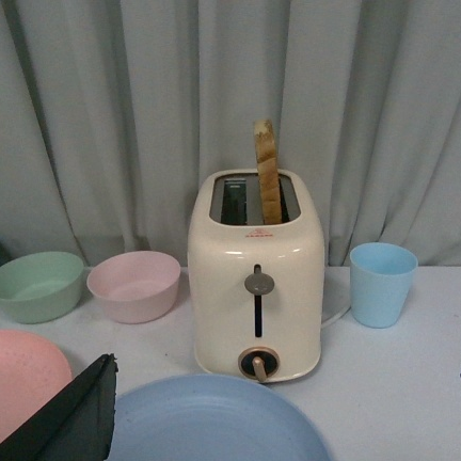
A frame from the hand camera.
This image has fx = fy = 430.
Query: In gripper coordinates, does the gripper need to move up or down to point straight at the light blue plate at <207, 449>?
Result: Down.
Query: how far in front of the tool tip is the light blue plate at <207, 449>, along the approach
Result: 6.3in.
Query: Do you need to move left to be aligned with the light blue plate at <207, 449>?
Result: Yep.
